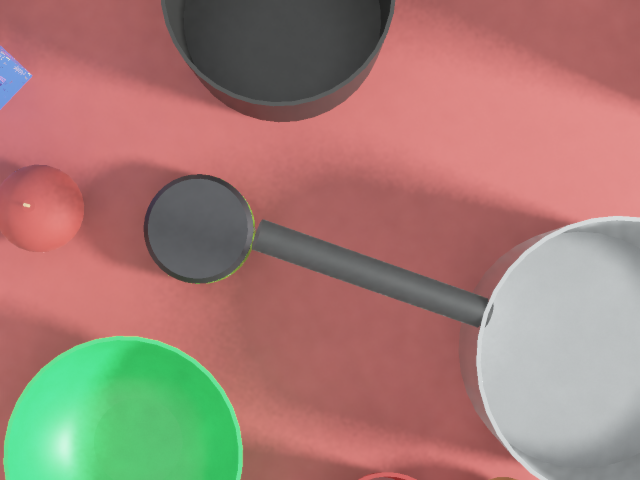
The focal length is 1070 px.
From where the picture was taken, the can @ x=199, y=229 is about 820 mm away.
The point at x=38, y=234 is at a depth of 799 mm.
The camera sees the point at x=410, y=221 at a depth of 856 mm.
